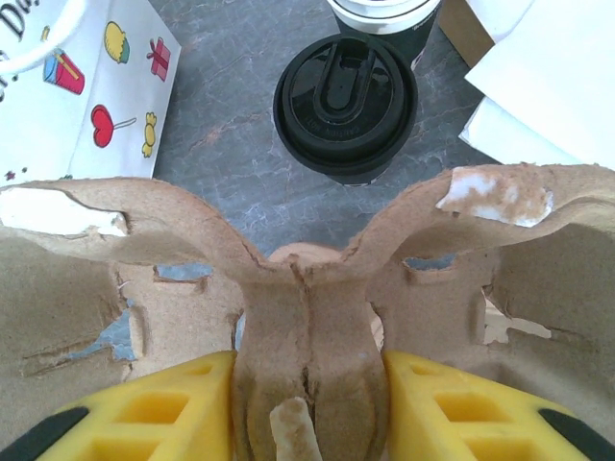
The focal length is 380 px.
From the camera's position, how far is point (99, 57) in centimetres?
25.8

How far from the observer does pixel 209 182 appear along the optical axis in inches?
14.18

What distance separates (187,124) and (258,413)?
1.139 feet

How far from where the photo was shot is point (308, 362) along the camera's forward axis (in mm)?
74

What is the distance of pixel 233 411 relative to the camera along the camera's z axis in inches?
3.11

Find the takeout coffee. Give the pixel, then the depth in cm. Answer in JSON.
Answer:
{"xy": [344, 101], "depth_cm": 21.5}

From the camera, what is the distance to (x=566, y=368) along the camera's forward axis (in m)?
0.113

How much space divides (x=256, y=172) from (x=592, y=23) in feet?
0.968

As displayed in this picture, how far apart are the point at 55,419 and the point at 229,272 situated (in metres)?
0.037

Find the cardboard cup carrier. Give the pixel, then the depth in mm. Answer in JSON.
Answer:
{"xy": [115, 289], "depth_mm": 117}

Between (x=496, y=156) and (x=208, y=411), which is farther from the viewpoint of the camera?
(x=496, y=156)

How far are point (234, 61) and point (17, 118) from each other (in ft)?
0.686

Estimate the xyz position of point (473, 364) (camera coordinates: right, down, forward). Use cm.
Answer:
(5.2, 4.4, 12.0)

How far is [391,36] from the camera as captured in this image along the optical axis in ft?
0.822

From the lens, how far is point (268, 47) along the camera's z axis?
0.365 metres

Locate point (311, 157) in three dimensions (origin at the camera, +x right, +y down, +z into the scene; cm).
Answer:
(0.0, -4.2, 23.0)

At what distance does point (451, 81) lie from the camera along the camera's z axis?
327 millimetres

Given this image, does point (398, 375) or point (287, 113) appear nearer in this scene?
point (398, 375)

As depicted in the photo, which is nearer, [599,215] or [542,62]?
[599,215]
